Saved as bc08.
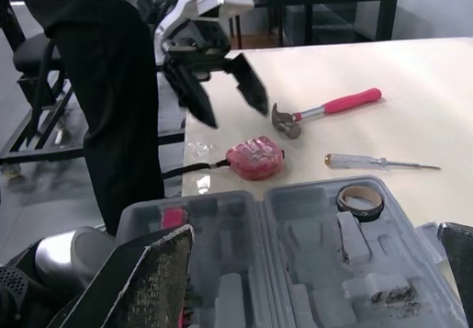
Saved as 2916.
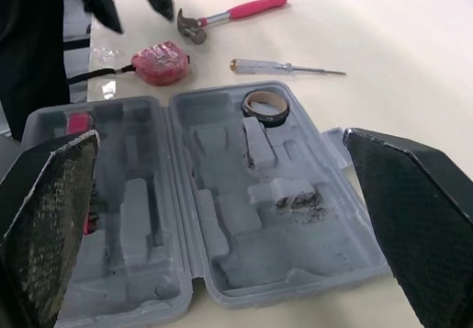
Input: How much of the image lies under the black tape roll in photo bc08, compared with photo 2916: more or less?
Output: Less.
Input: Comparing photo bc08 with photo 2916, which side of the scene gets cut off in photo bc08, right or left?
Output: Right.
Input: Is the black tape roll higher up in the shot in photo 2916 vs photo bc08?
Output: Yes.
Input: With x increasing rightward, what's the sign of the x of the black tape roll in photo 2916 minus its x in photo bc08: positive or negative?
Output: Negative.
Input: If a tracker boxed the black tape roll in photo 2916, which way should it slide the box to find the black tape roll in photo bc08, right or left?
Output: Right.
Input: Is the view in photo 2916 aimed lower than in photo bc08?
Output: Yes.
